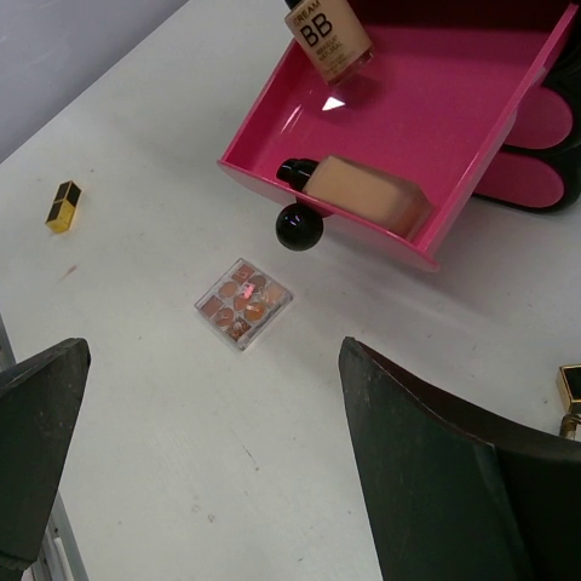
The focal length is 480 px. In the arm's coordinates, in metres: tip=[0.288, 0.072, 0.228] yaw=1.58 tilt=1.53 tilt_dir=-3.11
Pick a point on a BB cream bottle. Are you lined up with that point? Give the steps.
BB cream bottle: at (326, 27)
Spot straight below the gripper: (357, 505)
Gap right in the picture ≈ 0.054 m, after correcting for the viewing angle (in raw pixels, the point is left of the landing spot)
Gap up in the picture ≈ 0.237 m
Picture right, in the arm's axes = (cos(yaw), sin(yaw)) = (cos(1.58), sin(1.58)) = (-0.009, 1.000)
Picture up, in the arm's axes = (-sin(yaw), cos(yaw)) = (-1.000, -0.009)
Move = gap right × picture right + gap up × picture up = 0.054 × (-0.009, 1.000) + 0.237 × (-1.000, -0.009) = (-0.237, 0.052) m
Goal = tip + move = (0.288, 0.072) + (-0.237, 0.052) = (0.051, 0.124) m
Length of the move = √((-0.237)² + 0.052²) = 0.243 m
Lined up (within 0.02 m)? 0.243 ≥ 0.02, so no
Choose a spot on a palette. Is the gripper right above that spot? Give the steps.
Palette: at (246, 299)
Spot straight below the gripper: (357, 505)
Gap right in the picture ≈ -0.073 m
Gap up in the picture ≈ 0.181 m
Picture right, in the arm's axes = (cos(yaw), sin(yaw)) = (cos(1.58), sin(1.58)) = (-0.009, 1.000)
Picture up, in the arm's axes = (-sin(yaw), cos(yaw)) = (-1.000, -0.009)
Move = gap right × picture right + gap up × picture up = -0.073 × (-0.009, 1.000) + 0.181 × (-1.000, -0.009) = (-0.180, -0.075) m
Goal = tip + move = (0.288, 0.072) + (-0.180, -0.075) = (0.108, -0.003) m
Length of the move = √((-0.180)² + (-0.075)²) = 0.195 m
Lined up (within 0.02 m)? 0.195 ≥ 0.02, so no
